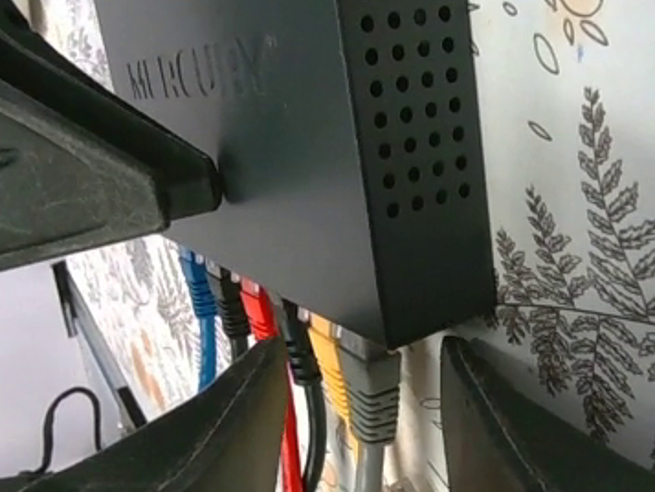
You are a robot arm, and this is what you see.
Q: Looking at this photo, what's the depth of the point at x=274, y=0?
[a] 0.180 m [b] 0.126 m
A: b
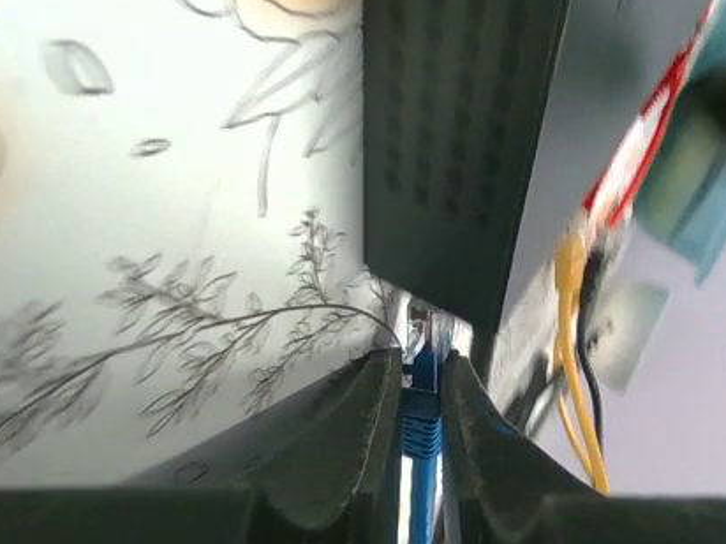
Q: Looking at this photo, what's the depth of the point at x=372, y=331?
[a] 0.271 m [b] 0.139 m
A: b
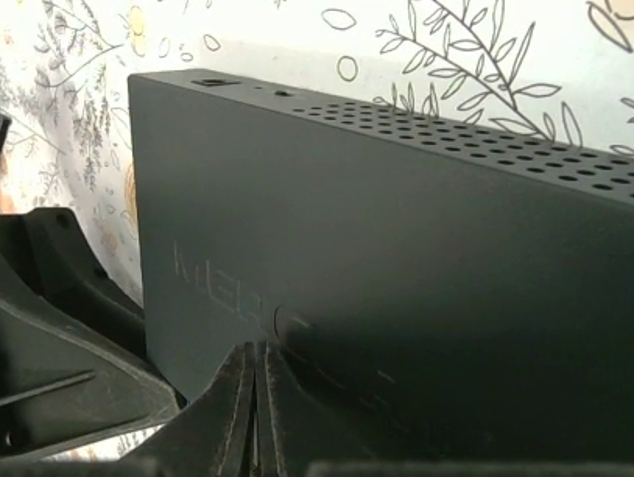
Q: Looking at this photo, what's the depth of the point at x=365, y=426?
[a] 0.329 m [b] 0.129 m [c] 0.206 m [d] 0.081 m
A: b
